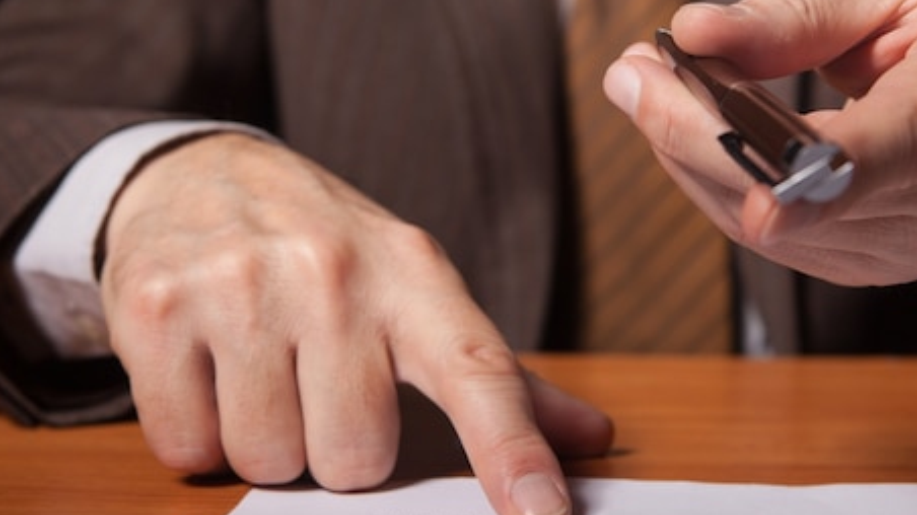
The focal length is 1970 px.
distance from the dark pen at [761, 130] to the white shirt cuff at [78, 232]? 34.4 cm
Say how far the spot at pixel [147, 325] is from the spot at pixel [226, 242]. 4.3 cm
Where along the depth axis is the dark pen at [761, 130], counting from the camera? 56.0 cm
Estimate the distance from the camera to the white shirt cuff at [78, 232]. 79.4 cm
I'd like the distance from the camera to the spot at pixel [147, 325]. 68.4 cm
